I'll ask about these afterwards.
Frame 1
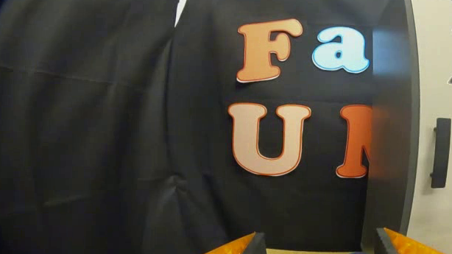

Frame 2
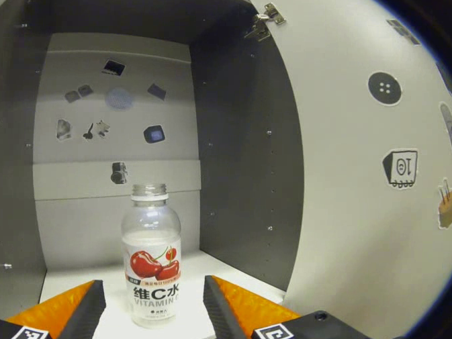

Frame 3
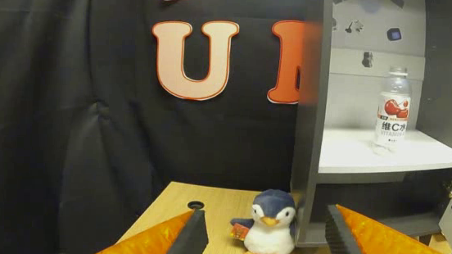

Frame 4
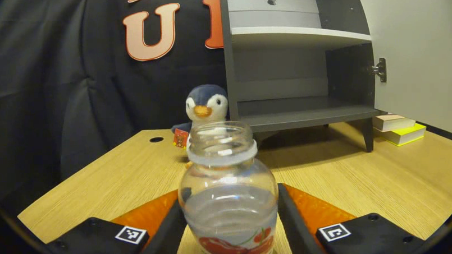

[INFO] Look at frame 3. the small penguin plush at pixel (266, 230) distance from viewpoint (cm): 56
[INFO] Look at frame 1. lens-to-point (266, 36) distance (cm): 95
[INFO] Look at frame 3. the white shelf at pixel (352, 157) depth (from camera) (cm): 46
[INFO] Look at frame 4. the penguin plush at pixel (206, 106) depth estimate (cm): 37
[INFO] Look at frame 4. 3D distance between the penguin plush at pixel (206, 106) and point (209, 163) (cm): 28
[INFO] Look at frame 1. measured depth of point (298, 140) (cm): 86
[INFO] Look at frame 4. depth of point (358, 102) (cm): 39
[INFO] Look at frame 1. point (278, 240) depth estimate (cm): 90
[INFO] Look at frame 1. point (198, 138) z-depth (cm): 101
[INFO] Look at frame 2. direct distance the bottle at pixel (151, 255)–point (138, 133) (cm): 31
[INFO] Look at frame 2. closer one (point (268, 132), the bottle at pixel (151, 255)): bottle at pixel (151, 255)
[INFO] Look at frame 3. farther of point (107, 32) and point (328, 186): point (107, 32)
